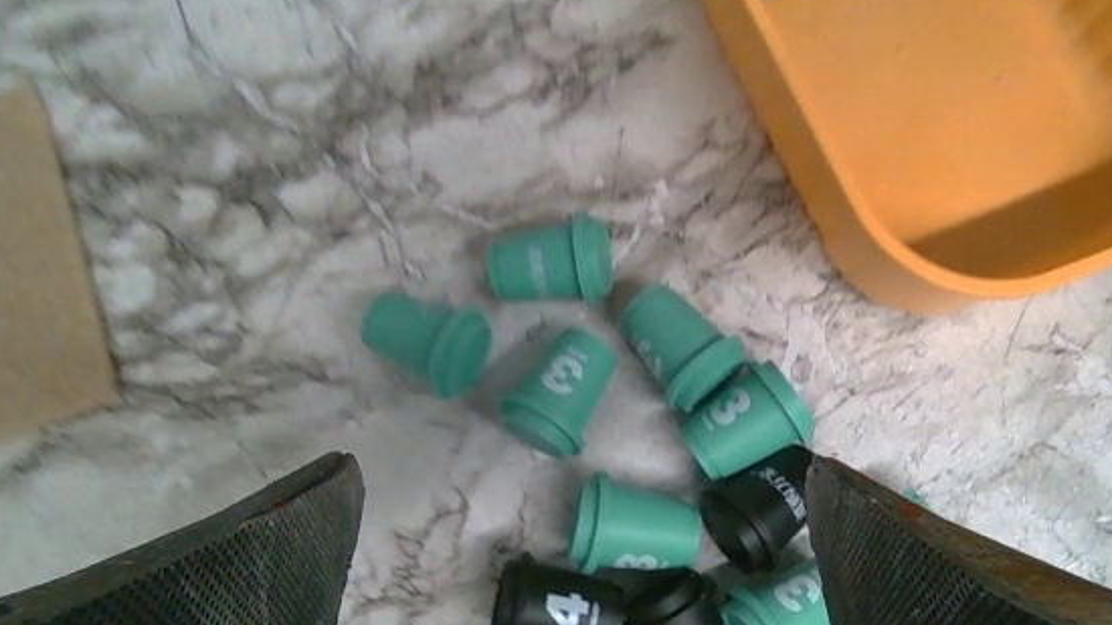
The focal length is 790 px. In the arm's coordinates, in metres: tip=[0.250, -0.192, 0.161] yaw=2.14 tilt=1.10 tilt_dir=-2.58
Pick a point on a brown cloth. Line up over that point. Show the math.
Brown cloth: at (25, 344)
Going straight down, the gripper lands at: (571, 511)
Gap right in the image ~ -0.222 m
Gap up in the image ~ 0.069 m
Image right, in the arm's axes = (cos(yaw), sin(yaw)) = (cos(2.14), sin(2.14)) = (-0.539, 0.842)
Image up, in the arm's axes = (-sin(yaw), cos(yaw)) = (-0.842, -0.539)
Move = gap right * image right + gap up * image up = -0.222 * (-0.539, 0.842) + 0.069 * (-0.842, -0.539) = (0.062, -0.224) m
Goal = tip + move = (0.250, -0.192) + (0.062, -0.224) = (0.312, -0.416) m
Distance to move = sqrt(0.062**2 + (-0.224)**2) = 0.232 m
Already lined up (within 0.02 m)? 0.232 >= 0.02, so no
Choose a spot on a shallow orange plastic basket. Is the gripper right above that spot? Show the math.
Shallow orange plastic basket: at (995, 96)
Going straight down, the gripper lands at: (571, 511)
Gap right in the image ~ 0.179 m
Gap up in the image ~ 0.173 m
Image right, in the arm's axes = (cos(yaw), sin(yaw)) = (cos(2.14), sin(2.14)) = (-0.539, 0.842)
Image up, in the arm's axes = (-sin(yaw), cos(yaw)) = (-0.842, -0.539)
Move = gap right * image right + gap up * image up = 0.179 * (-0.539, 0.842) + 0.173 * (-0.842, -0.539) = (-0.242, 0.057) m
Goal = tip + move = (0.250, -0.192) + (-0.242, 0.057) = (0.008, -0.135) m
Distance to move = sqrt((-0.242)**2 + 0.057**2) = 0.249 m
Lined up (within 0.02 m)? 0.249 >= 0.02, so no
